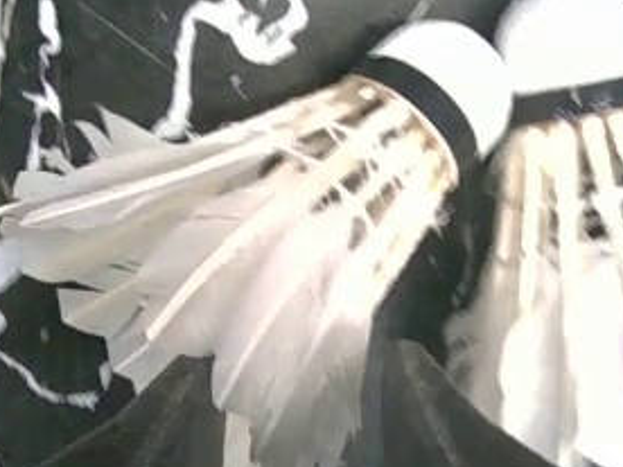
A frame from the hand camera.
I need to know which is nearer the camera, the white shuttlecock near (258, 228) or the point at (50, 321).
the white shuttlecock near (258, 228)
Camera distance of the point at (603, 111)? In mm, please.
167 mm
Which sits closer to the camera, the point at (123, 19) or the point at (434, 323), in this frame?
the point at (123, 19)
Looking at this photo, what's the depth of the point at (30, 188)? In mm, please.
177 mm
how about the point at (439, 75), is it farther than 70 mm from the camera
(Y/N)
Y
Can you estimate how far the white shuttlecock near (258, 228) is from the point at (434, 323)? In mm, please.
69 mm
